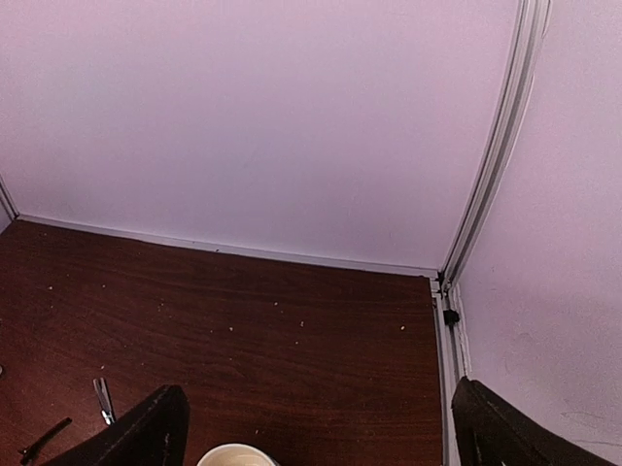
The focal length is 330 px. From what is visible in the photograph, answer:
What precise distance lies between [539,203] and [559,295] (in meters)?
0.114

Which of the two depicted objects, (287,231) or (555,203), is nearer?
(555,203)

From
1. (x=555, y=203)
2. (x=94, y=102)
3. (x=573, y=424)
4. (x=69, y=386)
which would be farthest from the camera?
(x=94, y=102)

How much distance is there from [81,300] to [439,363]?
2.090 ft

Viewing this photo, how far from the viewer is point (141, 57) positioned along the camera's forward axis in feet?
1.332

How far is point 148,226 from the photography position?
626 millimetres

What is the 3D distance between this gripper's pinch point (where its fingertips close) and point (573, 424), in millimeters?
281

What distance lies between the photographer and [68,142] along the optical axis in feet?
1.691

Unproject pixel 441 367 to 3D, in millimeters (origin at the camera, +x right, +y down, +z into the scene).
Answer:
(192, 208, 449)

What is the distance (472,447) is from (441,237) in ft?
1.651

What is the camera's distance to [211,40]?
0.386 meters

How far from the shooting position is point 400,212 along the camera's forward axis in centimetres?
52.8

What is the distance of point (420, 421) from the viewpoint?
1.255ft

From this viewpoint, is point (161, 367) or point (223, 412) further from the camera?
point (161, 367)

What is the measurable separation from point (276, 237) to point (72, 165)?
18.33 inches

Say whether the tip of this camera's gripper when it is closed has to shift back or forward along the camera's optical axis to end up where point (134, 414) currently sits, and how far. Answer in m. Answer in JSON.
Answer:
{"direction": "back", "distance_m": 0.022}

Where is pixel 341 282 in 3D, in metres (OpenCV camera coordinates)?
(0.045, 0.091, 0.573)

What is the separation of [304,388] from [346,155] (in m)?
0.340

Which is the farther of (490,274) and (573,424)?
(490,274)

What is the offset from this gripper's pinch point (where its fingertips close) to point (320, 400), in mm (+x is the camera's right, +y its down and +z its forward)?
(4, 177, 318)

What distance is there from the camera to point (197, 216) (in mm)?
590

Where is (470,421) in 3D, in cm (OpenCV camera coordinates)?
(4.8, 5.9, 8.2)

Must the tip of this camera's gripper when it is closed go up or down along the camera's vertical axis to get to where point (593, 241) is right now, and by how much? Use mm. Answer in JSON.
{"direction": "up", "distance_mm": 45}

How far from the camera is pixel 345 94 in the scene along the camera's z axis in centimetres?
41.8

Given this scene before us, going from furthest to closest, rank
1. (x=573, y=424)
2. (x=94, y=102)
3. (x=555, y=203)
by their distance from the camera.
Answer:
(x=94, y=102) → (x=555, y=203) → (x=573, y=424)

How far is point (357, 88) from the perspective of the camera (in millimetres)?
410

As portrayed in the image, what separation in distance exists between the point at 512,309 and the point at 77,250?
0.818 metres
